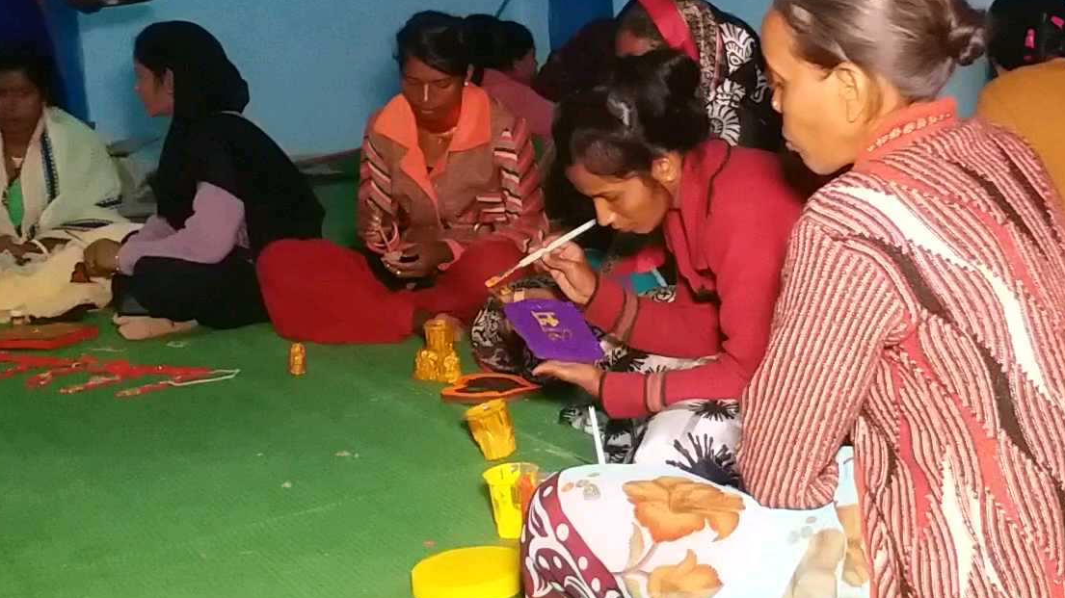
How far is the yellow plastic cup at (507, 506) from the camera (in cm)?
212.1
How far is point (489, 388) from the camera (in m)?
2.99
